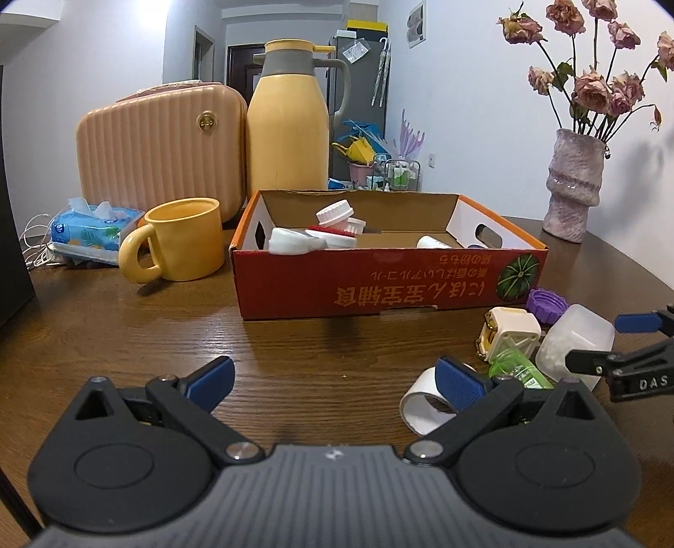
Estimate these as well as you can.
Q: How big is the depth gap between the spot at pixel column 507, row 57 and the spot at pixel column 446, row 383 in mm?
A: 778 millimetres
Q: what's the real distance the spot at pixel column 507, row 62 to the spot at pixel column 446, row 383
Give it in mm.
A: 1392 millimetres
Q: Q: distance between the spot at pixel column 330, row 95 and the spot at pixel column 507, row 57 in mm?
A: 2056 millimetres
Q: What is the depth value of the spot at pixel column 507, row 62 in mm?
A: 910 millimetres
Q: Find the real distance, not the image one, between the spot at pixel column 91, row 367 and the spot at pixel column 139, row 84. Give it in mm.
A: 2799 millimetres
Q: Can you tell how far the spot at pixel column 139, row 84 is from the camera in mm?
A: 1871 millimetres
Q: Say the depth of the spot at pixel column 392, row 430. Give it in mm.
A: 186 millimetres
